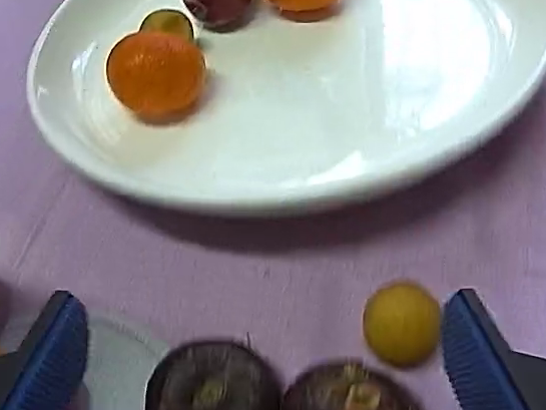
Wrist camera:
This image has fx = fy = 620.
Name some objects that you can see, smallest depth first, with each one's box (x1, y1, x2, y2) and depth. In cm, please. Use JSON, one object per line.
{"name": "small yellow fruit", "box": [363, 281, 442, 368], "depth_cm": 17.9}
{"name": "orange tangerine", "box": [106, 31, 205, 122], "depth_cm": 26.4}
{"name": "small yellow fruit", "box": [139, 9, 195, 42], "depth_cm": 30.1}

